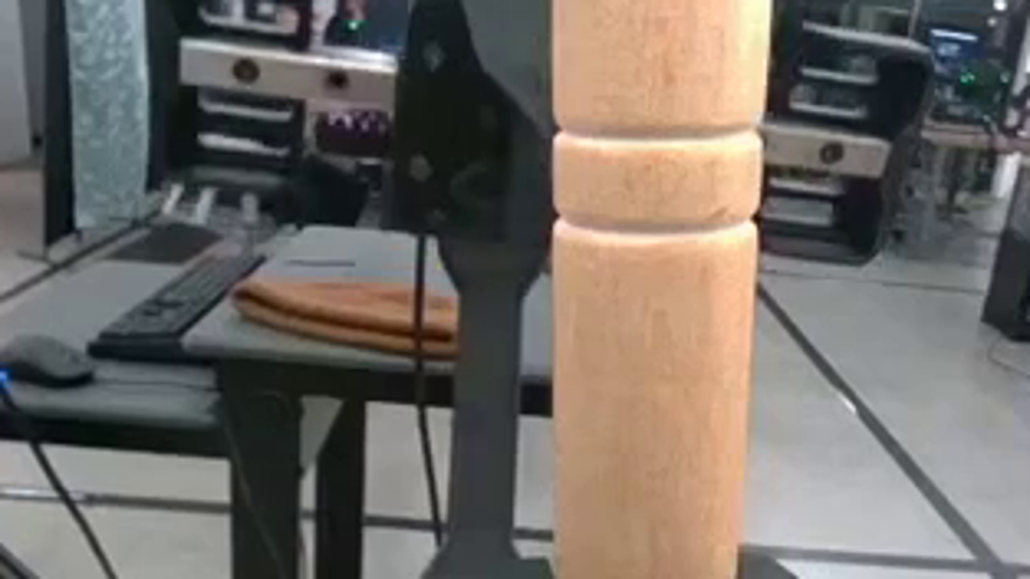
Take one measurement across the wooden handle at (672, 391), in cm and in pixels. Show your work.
Real size: about 1.6 cm
Opposite edges: (557, 391), (748, 391)
Size in the image = 748 - 557 = 191 px
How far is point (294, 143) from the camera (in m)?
0.254
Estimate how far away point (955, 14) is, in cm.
613.7
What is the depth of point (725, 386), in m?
0.089
